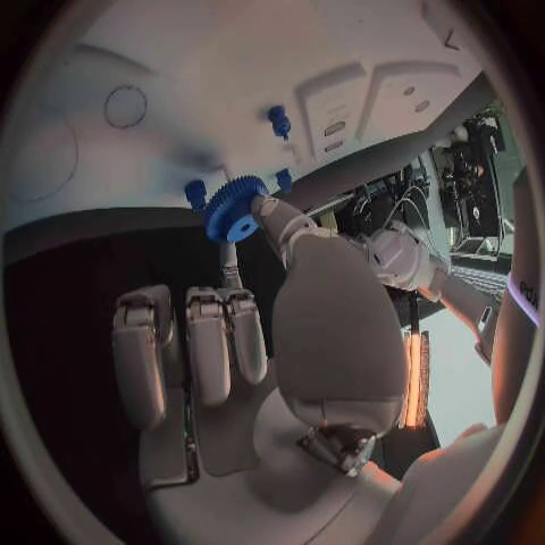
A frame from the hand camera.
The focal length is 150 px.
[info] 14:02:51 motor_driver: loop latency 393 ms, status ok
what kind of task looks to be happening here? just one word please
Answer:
assembly
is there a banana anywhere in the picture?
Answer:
no, there's no banana in view.
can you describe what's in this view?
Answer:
a grey robot hand is holding a blue toothed wheel near a pale surface, with a few smaller blue parts close by. there are two grey trays or panels on the surface and some cluttered equipment with cables in the background. the picture is round with dark corners, like it came through a fisheye lens.
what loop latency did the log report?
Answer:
the log reported a loop latency of 393 ms.
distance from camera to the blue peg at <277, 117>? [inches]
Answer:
Roughly 3.7 in
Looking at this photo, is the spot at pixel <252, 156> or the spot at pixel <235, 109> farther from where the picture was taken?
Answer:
The spot at pixel <252, 156>
